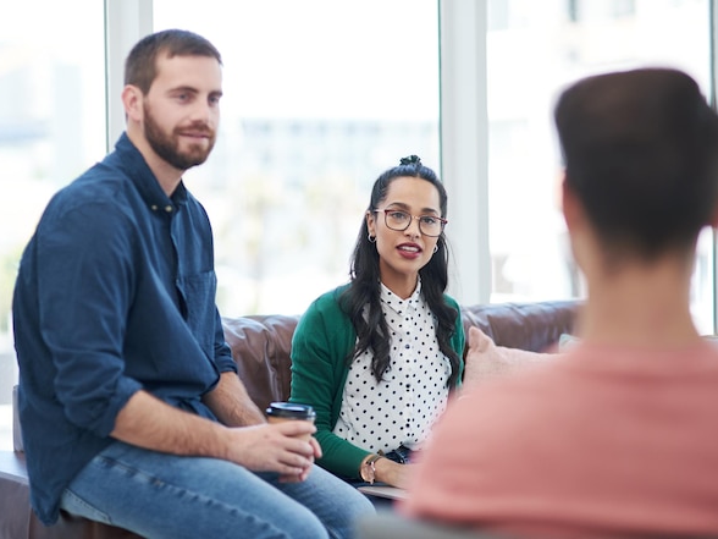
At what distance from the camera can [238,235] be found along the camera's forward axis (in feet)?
12.9

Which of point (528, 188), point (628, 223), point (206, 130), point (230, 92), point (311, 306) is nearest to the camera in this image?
point (628, 223)

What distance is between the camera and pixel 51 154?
3.53 m

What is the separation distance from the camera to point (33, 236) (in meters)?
2.17

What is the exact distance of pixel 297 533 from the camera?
2.12m

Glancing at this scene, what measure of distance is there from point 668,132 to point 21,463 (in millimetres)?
2202

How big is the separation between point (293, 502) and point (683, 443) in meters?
1.33

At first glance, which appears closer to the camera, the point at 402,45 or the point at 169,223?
the point at 169,223

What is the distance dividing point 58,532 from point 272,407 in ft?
1.84

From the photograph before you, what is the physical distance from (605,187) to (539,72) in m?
3.85

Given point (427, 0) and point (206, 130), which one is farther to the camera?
point (427, 0)

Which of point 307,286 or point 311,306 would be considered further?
point 307,286

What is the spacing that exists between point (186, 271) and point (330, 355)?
60 cm

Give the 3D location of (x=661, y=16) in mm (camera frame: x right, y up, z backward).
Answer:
(1480, 1238, -5232)

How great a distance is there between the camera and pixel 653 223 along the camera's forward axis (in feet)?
3.37

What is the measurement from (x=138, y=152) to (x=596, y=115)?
1.48m

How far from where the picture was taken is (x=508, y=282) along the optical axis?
4668 mm

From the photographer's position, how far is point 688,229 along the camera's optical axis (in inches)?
40.9

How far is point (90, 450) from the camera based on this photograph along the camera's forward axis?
7.18ft

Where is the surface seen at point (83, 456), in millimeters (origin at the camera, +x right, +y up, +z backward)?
(-561, -380, -2184)

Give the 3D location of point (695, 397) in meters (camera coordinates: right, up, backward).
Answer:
(0.31, -0.12, -0.99)

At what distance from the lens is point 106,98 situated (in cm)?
363

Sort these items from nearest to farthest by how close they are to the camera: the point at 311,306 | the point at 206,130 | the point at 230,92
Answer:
1. the point at 206,130
2. the point at 311,306
3. the point at 230,92
